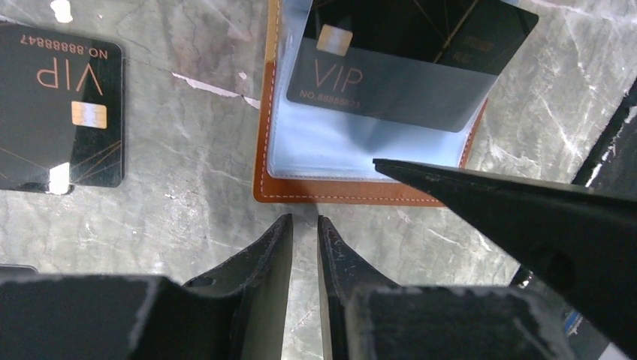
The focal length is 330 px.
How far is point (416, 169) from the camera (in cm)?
10.5
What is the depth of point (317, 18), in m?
0.107
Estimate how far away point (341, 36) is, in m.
0.112
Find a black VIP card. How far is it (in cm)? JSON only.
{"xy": [60, 67], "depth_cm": 11.0}
